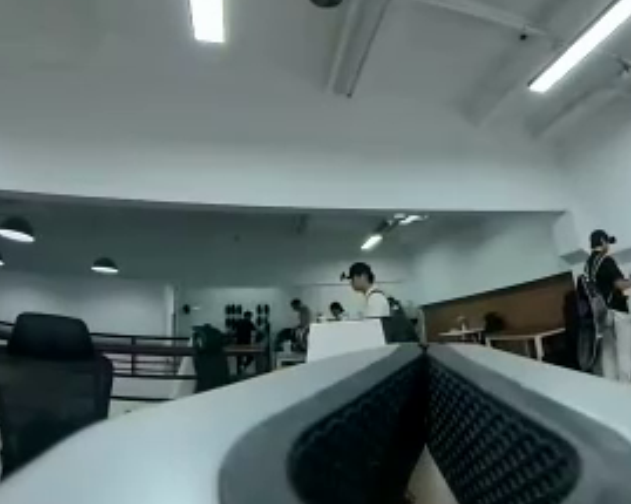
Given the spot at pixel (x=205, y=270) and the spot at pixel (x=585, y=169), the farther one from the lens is the spot at pixel (x=205, y=270).
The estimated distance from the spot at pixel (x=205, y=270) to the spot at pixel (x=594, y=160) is 6.20 m.
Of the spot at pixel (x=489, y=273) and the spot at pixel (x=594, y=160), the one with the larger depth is the spot at pixel (x=489, y=273).
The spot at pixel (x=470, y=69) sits 3.14 m from the camera.
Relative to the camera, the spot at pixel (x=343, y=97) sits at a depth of 3.61 m.
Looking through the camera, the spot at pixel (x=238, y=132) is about 3.37 m away.
